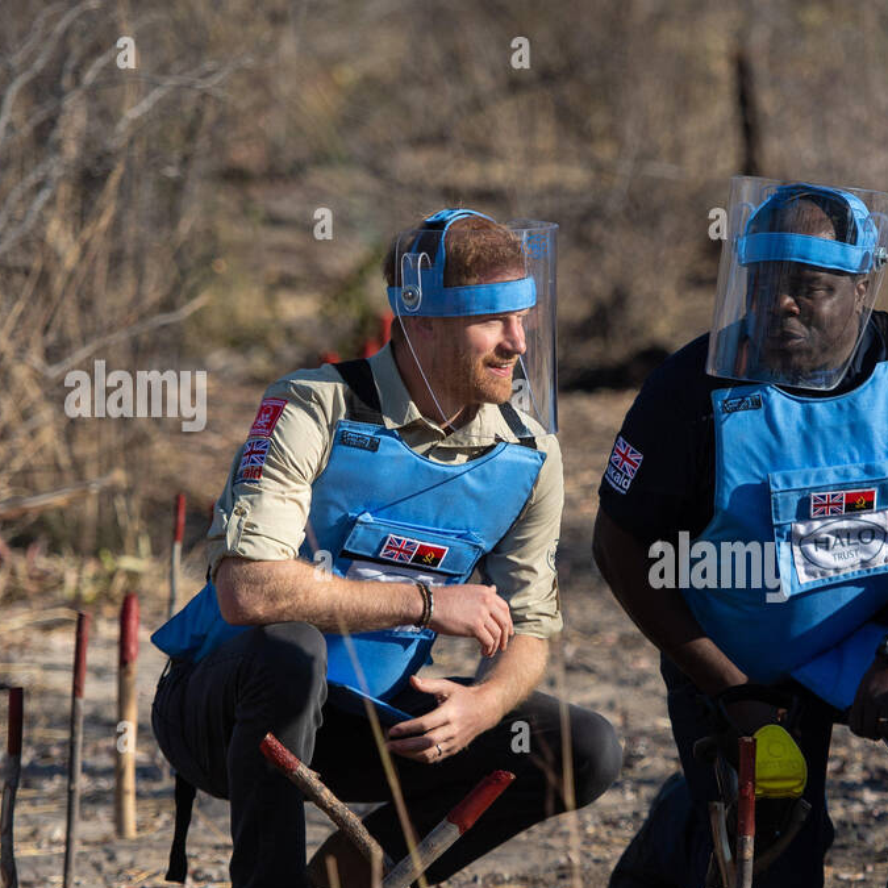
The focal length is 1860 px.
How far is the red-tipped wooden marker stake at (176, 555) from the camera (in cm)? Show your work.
Edge pixels: (182, 493), (171, 617)
Real size ≈ 36.8 cm
Size in the image = √((182 - 171)² + (617 - 493)²) = 124 px
Depth = focal length × real size / size in the image = 1860 × 36.8 / 124 = 552.0 cm
